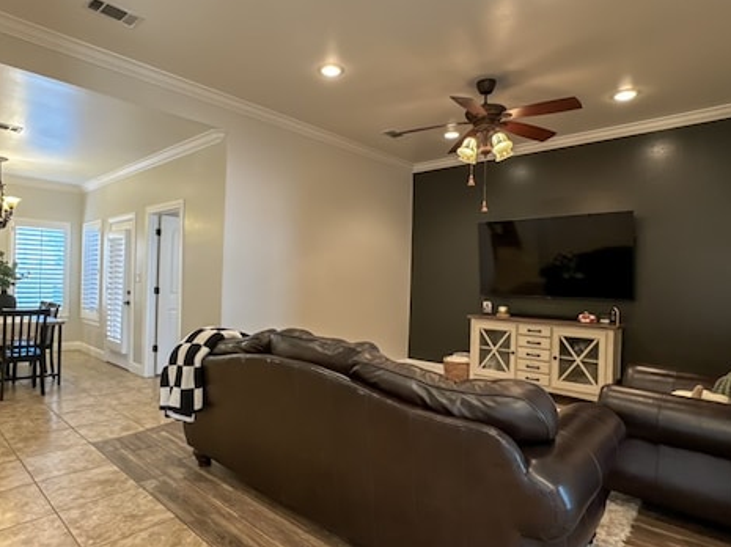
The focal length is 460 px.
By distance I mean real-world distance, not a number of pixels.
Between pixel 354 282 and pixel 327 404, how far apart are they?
12.1ft

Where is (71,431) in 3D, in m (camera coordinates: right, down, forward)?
(-2.38, 1.28, 3.45)

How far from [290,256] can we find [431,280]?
2.36 m

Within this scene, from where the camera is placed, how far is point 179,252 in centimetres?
494

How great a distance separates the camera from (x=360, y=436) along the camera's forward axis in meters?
1.97

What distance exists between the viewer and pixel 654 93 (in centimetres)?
430

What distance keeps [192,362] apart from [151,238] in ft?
10.5

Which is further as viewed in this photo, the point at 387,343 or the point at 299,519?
the point at 387,343

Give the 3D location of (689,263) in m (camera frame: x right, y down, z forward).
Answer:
(3.05, -0.10, 4.82)

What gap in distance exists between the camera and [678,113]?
15.7ft

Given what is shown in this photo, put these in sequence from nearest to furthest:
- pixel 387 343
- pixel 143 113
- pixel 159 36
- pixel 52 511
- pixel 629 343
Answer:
pixel 52 511, pixel 159 36, pixel 143 113, pixel 629 343, pixel 387 343

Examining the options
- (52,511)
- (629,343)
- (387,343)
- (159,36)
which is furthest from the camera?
(387,343)

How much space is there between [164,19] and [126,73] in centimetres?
84

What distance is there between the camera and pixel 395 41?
3.23m

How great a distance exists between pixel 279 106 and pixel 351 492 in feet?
11.6

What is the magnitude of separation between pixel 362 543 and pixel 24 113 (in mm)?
4384

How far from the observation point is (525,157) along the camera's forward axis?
576 centimetres

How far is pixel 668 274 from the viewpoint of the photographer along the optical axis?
4.91 meters

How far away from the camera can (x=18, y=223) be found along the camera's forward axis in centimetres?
638

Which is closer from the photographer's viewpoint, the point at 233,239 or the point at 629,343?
the point at 233,239

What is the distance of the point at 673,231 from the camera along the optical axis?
4.91m

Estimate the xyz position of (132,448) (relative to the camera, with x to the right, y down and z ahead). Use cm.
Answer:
(-172, 129, 321)

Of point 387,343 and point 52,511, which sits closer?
point 52,511
